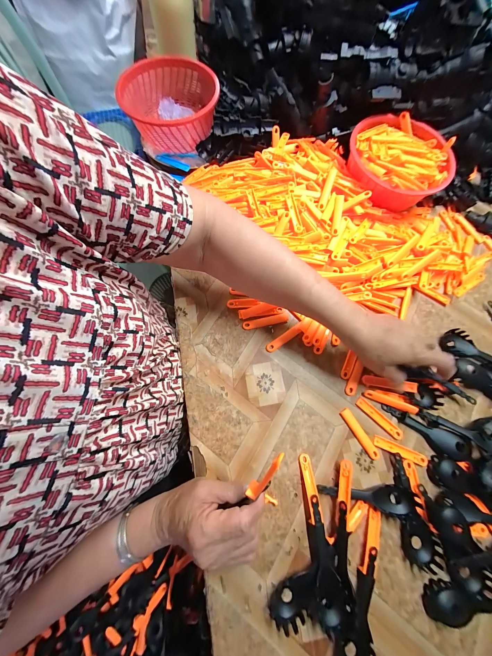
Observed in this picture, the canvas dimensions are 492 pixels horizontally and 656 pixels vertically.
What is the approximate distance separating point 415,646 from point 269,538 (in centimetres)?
19.8

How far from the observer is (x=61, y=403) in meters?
0.169

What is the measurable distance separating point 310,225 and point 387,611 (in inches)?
21.08

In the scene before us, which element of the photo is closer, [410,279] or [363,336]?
[363,336]

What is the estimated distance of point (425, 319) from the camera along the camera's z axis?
15.42 inches

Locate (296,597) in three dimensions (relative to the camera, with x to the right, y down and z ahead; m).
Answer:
(0.060, 0.319, 0.266)

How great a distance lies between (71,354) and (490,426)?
508 millimetres

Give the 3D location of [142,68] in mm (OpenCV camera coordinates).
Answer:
(-197, -495, 429)

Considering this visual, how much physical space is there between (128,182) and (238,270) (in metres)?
0.137

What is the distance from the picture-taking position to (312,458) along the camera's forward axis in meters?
0.317

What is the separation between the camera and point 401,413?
1.107 feet

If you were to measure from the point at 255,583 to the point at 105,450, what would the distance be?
25.2cm

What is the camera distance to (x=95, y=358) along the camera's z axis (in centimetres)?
19.3

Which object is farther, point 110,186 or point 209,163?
point 209,163

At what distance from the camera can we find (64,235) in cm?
15.8

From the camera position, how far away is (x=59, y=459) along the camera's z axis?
17.0cm

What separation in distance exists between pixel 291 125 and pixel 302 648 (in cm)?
78.9

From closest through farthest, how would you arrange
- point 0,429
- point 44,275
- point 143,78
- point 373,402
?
point 0,429 < point 44,275 < point 373,402 < point 143,78

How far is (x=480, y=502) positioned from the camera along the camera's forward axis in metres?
0.306

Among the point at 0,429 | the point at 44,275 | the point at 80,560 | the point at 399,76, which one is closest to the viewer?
the point at 0,429

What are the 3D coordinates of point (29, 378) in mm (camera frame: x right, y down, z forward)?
(-142, 33, 147)

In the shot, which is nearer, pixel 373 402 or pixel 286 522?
pixel 286 522

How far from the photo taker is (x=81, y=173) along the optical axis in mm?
155
